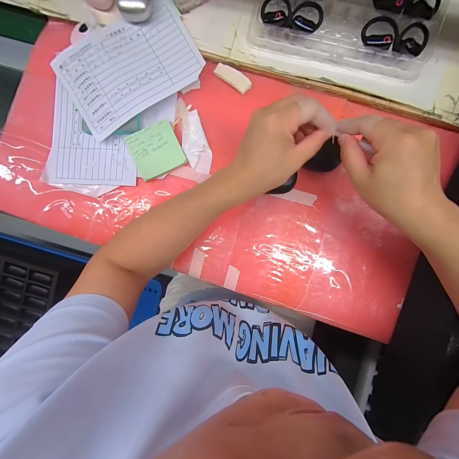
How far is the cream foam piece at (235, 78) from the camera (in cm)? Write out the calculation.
Endpoints: (217, 65), (250, 89)
Physical span ~ 6.5 cm
Apparent span = sqrt((250 - 217)**2 + (89 - 65)**2) = 41 px
Focal length ~ 210 px
Depth = focal length * physical span / apparent span = 210 * 6.5 / 41 = 33.3 cm
